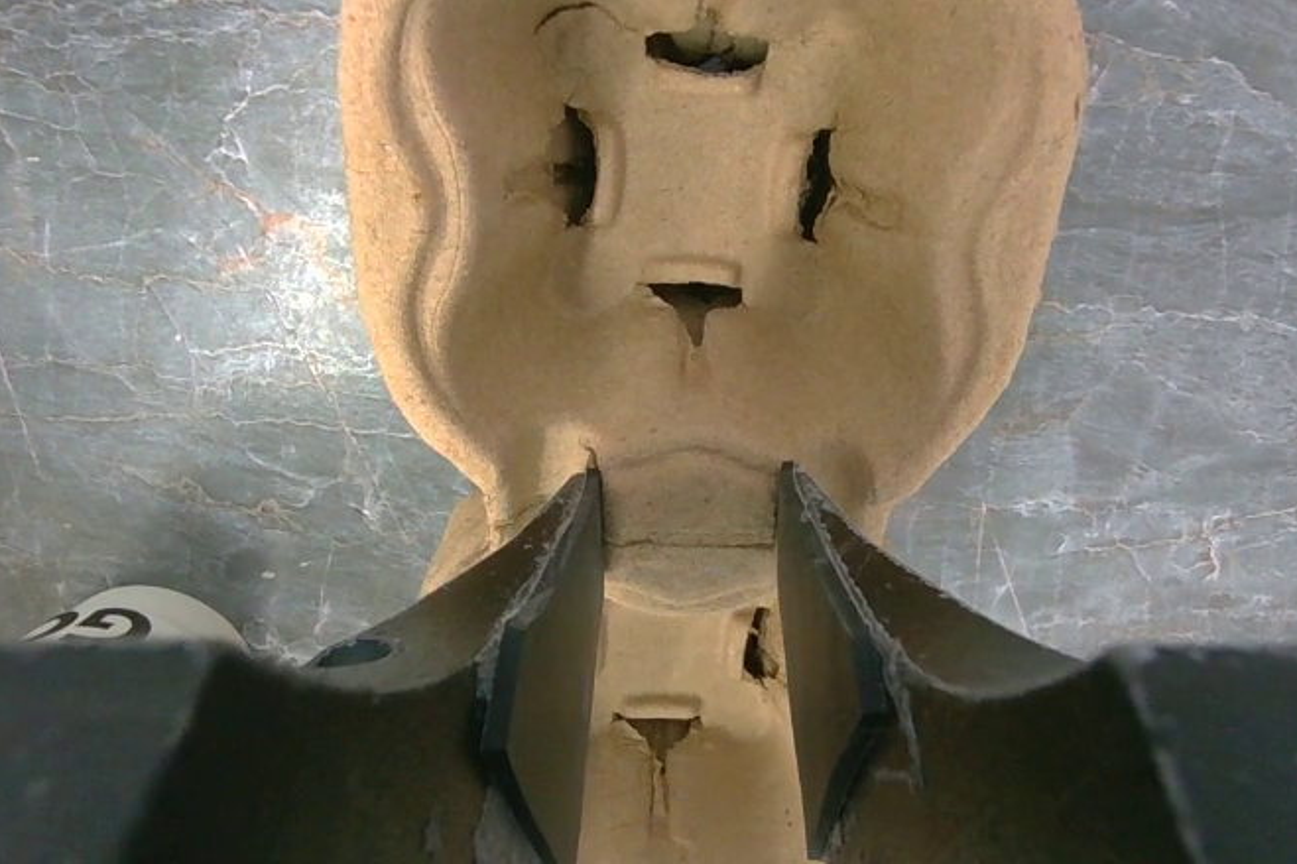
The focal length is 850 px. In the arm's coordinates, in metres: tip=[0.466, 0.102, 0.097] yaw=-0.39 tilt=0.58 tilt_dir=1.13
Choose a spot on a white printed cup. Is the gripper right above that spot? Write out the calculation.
White printed cup: at (138, 613)
Spot straight below the gripper: (691, 490)
Error right in the picture ~ -0.153 m
Error up in the picture ~ -0.068 m
Picture right, in the arm's axes = (cos(yaw), sin(yaw)) = (cos(-0.39), sin(-0.39)) = (0.925, -0.380)
Picture up, in the arm's axes = (-sin(yaw), cos(yaw)) = (0.380, 0.925)
Move = error right * picture right + error up * picture up = -0.153 * (0.925, -0.380) + (-0.068) * (0.380, 0.925) = (-0.167, -0.005) m
Target = tip + move = (0.466, 0.102) + (-0.167, -0.005) = (0.299, 0.097) m
Distance to move = sqrt((-0.167)**2 + (-0.005)**2) = 0.167 m
Lined up (within 0.02 m)? 0.167 >= 0.02, so no
